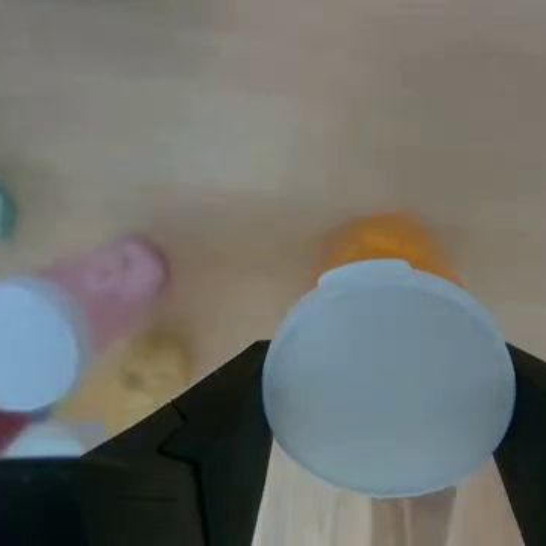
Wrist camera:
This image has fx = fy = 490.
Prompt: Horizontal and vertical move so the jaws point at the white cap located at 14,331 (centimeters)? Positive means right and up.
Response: [-6.9, 1.5]

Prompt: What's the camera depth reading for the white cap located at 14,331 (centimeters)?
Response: 9.1

